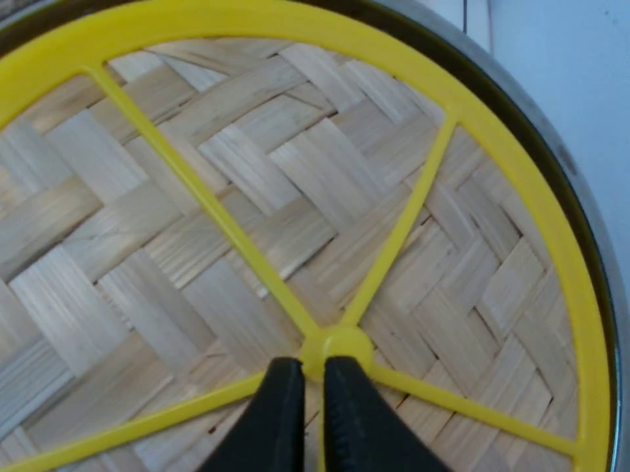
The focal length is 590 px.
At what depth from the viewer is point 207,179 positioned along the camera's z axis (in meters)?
0.142

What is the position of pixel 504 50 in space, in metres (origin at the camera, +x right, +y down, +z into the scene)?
(0.089, -0.087, 0.287)

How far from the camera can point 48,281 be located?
0.415 ft

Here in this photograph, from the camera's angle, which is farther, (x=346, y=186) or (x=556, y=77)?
(x=556, y=77)

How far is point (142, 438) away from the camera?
0.122 m

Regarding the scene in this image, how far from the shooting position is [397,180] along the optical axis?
16.0 centimetres

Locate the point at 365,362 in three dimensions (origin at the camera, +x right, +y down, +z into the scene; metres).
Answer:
(0.012, 0.029, 0.137)

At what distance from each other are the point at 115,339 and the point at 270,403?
4.8 cm

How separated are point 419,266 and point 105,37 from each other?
98 mm

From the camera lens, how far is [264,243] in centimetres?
14.1

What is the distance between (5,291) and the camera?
12.4cm

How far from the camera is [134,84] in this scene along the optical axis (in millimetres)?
146

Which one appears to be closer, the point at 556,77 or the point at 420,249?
the point at 420,249

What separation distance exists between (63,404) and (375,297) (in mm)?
75

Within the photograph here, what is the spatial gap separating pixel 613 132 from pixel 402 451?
195 mm

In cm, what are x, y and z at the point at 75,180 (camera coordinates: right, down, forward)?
(-5.4, -1.3, 13.4)

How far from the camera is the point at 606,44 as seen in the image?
0.781ft

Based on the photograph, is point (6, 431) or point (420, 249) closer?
point (6, 431)

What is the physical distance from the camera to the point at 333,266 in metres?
0.146

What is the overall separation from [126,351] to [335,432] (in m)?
0.051

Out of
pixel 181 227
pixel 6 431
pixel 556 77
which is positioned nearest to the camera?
pixel 6 431

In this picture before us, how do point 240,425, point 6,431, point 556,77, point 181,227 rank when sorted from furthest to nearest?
point 556,77, point 181,227, point 6,431, point 240,425

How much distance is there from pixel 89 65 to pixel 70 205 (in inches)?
1.44
